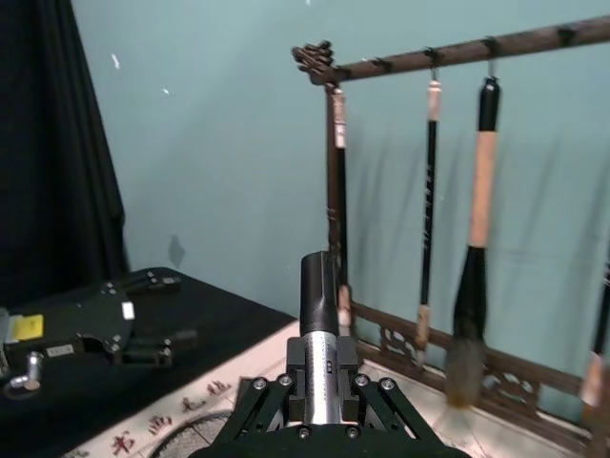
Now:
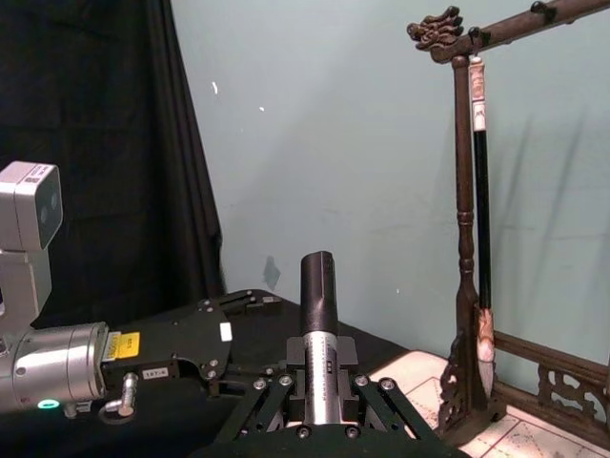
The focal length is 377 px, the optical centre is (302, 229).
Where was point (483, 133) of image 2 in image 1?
[343, 150]
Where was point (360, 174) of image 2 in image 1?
[258, 164]
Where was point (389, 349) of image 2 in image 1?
[282, 319]
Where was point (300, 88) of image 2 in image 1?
[203, 76]
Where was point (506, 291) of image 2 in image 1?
[370, 269]
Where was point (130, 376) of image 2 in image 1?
[34, 354]
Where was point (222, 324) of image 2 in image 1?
[124, 304]
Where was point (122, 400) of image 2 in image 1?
[28, 376]
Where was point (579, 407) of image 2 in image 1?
[402, 353]
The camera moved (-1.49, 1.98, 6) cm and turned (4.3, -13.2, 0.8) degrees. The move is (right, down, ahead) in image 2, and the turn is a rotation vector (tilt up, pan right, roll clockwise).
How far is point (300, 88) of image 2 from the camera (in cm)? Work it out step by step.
Same point in image 1: (203, 76)
Lens distortion: small
With the camera's turn undone = (203, 76) rotated by (-4.3, 13.2, -0.8) degrees = (292, 113)
Shift in y = 113 − 88 = 25 px
Pixels from centre = 113 − 229 = -116 px
Depth = (focal length × move down − pixels from centre × move ahead) / shift = (377 × 1.98 − (-116) × 6) / 25 = (746.46 − (-696)) / 25 = 1442.46 / 25 = 57.7 cm
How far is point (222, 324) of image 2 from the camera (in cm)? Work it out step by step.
Same point in image 1: (124, 304)
Lens distortion: small
With the camera's turn undone = (124, 304) rotated by (-4.3, 13.2, -0.8) degrees = (220, 329)
Shift in y = 329 − 324 = 5 px, too small to triangulate
Depth ≈ 30.6 cm
